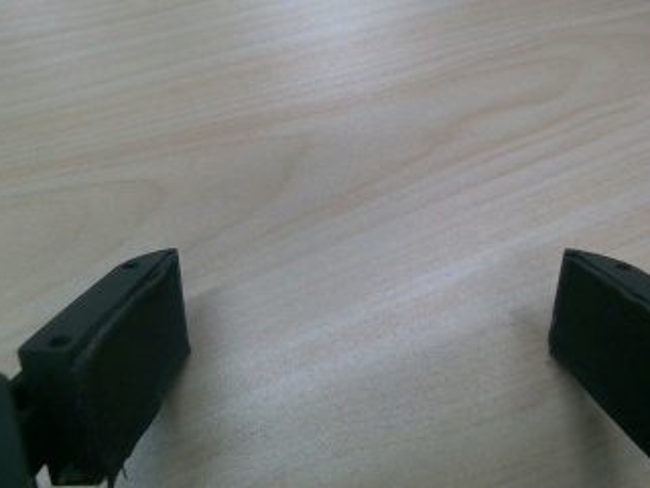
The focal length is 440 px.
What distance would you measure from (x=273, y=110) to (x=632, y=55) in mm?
125

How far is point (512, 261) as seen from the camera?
11.6 centimetres

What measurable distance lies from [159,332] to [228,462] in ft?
0.12

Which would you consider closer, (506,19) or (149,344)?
(149,344)

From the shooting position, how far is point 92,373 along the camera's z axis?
61 millimetres

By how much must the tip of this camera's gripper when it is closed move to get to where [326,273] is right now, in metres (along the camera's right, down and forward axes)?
(-0.009, 0.000, 0.002)

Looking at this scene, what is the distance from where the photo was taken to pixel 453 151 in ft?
0.44

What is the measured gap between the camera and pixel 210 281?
0.11 metres

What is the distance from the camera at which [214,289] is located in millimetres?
113

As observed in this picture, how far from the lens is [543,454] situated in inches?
3.76

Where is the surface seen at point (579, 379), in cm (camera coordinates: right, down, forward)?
(4.9, 2.6, 8.5)

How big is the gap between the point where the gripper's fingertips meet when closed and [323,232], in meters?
0.02

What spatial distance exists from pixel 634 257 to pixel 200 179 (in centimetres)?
12.1

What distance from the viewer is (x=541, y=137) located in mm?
135

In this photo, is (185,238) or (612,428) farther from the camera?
(185,238)

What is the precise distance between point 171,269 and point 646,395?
83mm

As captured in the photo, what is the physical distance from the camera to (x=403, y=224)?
0.12 m

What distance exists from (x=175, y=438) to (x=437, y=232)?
0.269ft

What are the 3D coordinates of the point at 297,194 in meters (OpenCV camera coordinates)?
(-0.008, -0.014, 0.126)

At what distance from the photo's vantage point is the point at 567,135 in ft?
0.45

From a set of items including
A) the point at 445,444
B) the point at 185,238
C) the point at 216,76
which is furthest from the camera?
the point at 216,76

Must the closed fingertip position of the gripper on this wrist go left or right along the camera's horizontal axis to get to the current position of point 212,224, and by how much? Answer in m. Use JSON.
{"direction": "left", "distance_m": 0.040}

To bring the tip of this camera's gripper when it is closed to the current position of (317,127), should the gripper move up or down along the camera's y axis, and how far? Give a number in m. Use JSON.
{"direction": "up", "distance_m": 0.044}

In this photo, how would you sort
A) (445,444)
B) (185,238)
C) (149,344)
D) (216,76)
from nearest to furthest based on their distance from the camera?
(149,344)
(445,444)
(185,238)
(216,76)

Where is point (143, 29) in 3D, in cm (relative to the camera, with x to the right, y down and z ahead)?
(-6.6, -7.8, 15.9)

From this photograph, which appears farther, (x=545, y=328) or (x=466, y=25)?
(x=466, y=25)

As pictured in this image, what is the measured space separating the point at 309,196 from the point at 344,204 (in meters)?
0.01
